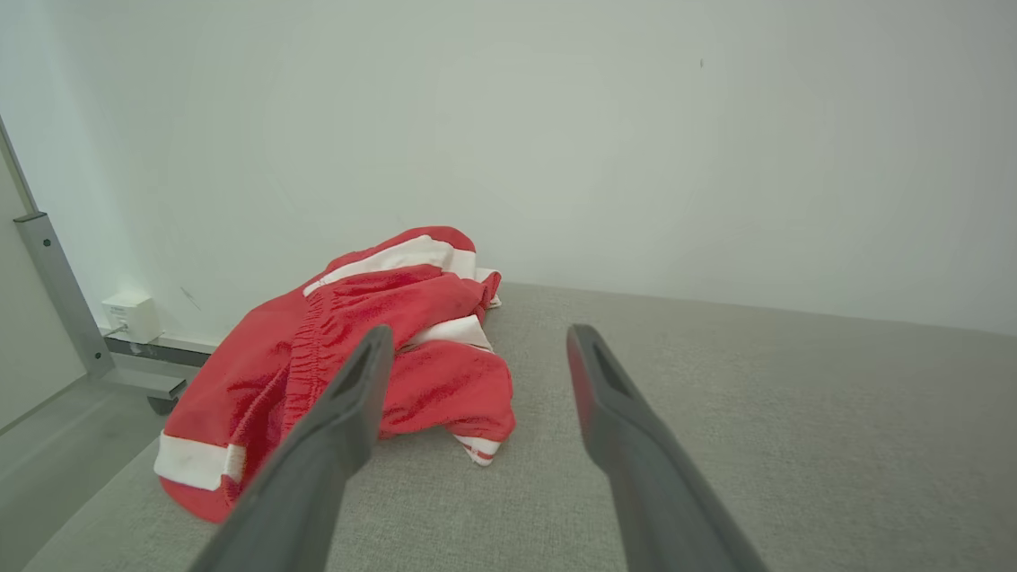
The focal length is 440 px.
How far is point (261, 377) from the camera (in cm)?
26.4
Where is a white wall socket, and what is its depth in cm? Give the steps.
Pixel: (132, 316)
Opposite edges: (121, 290), (145, 343)
Apparent span = sqrt((145 - 121)^2 + (343 - 290)^2) = 58 px
Actual span: about 11.7 cm
Depth = focal length * actual span / apparent span = 440 * 11.7 / 58 = 88.8 cm
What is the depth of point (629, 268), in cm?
64.4
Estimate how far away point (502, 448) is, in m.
0.279
